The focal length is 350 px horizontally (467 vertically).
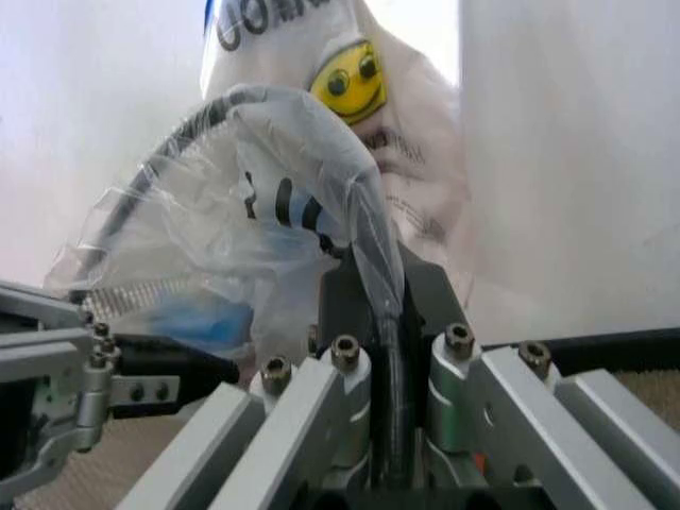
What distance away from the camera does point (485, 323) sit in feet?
1.582

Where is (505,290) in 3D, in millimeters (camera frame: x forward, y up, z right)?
(453, -32, 223)

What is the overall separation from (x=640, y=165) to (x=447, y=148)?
0.781 feet

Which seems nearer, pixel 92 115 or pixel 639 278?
pixel 639 278

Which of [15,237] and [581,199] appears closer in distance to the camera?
[581,199]

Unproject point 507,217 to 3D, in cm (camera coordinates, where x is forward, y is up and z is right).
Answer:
(41.2, 3.7, 20.5)

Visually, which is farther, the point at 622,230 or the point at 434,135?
the point at 622,230

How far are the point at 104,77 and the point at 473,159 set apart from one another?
468 millimetres

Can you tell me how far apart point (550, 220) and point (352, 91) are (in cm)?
25.8

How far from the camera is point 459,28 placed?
25.9 centimetres

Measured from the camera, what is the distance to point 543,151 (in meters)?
0.373

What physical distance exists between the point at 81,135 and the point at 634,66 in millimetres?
668

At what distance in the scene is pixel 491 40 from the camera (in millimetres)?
341

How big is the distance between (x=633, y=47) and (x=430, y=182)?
0.211 metres

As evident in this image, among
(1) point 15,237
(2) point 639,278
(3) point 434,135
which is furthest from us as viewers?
(1) point 15,237

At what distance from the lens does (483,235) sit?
429mm

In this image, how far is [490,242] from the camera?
430 millimetres

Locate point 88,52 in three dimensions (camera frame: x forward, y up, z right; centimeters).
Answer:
(43.2, 19.6, -31.4)

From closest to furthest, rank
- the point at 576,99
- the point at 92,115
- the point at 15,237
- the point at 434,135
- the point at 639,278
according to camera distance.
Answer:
the point at 434,135 < the point at 576,99 < the point at 639,278 < the point at 92,115 < the point at 15,237

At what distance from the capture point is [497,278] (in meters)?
0.449

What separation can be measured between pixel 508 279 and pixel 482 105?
0.177 m

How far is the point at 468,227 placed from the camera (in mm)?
304

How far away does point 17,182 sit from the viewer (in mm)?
548
